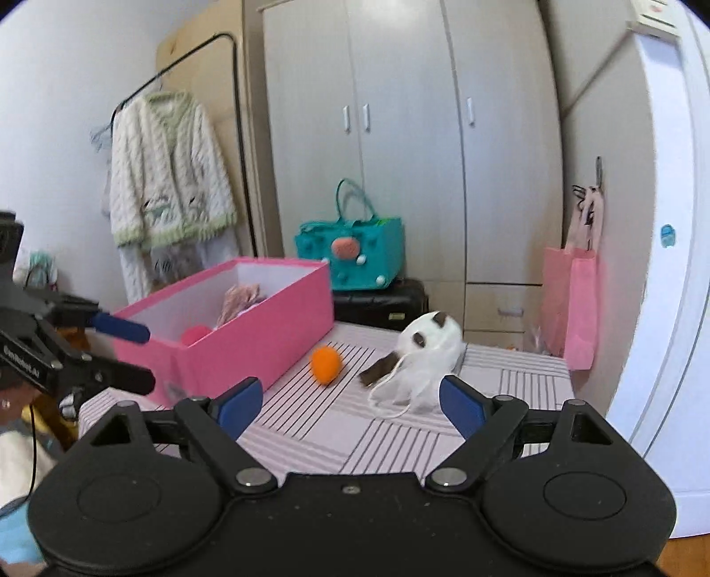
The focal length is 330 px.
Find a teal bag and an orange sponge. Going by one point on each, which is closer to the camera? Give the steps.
Teal bag: at (355, 253), depth ≈ 99.4 cm
Orange sponge: at (326, 364), depth ≈ 39.3 cm
Comparison: 39.3 < 99.4
Closer to the camera: orange sponge
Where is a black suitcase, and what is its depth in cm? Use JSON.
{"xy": [382, 302], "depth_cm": 101.6}
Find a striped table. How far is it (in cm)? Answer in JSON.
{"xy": [400, 435], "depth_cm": 31.1}
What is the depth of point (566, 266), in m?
0.733
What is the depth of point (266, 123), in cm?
129.5
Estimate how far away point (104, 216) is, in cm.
135.7
